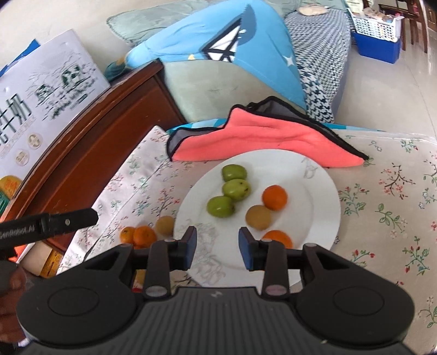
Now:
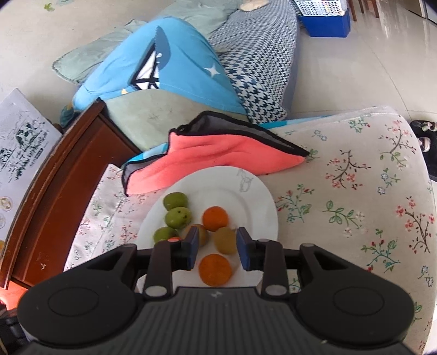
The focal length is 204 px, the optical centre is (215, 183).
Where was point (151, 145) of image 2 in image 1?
[199, 118]
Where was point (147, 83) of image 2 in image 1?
[221, 55]
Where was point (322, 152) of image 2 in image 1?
[377, 161]
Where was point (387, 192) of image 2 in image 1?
[426, 208]
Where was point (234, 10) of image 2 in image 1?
[291, 11]
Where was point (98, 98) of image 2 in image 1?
[158, 59]
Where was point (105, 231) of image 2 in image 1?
[137, 191]
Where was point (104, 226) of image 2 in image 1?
[138, 187]
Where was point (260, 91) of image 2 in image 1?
[321, 93]
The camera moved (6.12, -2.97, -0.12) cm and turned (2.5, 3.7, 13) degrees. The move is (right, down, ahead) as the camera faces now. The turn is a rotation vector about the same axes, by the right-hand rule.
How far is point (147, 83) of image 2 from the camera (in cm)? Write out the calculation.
Match in image 1: (221, 55)
Lens distortion: too large to triangulate
Estimated depth ≈ 32.2 cm
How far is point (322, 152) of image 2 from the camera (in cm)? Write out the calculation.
Match in image 1: (377, 161)
Lens distortion: too large to triangulate
Estimated depth ≈ 22.8 cm
